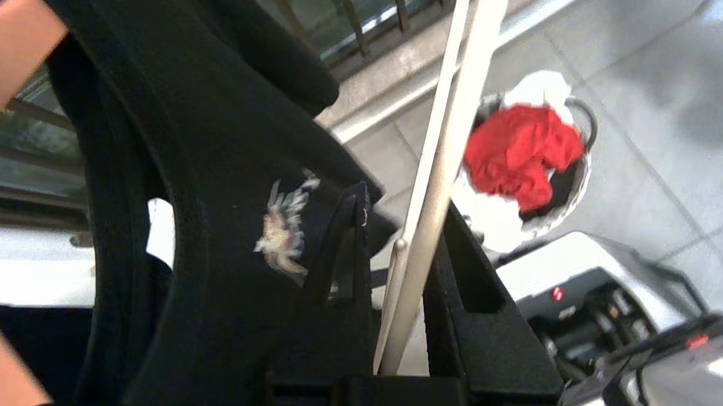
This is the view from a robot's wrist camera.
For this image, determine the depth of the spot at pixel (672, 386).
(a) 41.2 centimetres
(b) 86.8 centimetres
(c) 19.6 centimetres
(a) 41.2 centimetres
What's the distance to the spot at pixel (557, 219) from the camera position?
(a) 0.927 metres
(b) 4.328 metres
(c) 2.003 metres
(a) 0.927 metres
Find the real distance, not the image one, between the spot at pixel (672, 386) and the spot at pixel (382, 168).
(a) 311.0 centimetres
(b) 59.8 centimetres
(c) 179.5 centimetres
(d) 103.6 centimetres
(d) 103.6 centimetres
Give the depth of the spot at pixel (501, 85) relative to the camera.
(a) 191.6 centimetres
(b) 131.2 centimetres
(b) 131.2 centimetres
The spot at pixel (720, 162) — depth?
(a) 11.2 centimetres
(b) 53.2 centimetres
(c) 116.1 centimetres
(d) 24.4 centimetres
(c) 116.1 centimetres
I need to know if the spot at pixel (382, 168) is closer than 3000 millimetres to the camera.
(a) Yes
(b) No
(a) Yes
